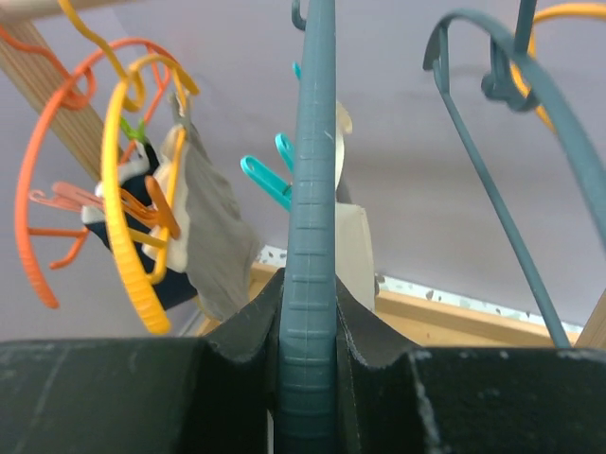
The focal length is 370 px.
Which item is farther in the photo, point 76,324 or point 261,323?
point 76,324

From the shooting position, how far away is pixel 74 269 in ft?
1.872

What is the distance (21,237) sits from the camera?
30.3cm

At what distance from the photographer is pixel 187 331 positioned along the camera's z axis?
0.764m

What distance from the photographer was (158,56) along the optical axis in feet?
1.306

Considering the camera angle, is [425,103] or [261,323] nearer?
[261,323]

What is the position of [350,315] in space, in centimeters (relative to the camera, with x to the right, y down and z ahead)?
(1.0, 2.1, 9.5)

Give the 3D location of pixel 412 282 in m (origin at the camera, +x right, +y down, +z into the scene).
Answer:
(0.185, 0.090, 0.677)

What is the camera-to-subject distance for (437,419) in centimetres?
3.3

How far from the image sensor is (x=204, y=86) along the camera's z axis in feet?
1.886

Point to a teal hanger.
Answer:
(313, 170)

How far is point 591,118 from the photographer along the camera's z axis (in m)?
0.358

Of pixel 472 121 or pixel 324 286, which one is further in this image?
pixel 472 121

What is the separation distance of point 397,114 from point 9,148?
19.13 inches

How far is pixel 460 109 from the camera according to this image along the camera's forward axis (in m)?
0.408

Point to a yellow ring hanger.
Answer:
(116,208)

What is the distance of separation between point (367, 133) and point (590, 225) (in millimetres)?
289

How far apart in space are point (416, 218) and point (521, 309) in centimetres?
23.3

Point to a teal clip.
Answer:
(270, 180)

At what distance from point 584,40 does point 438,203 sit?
245 millimetres
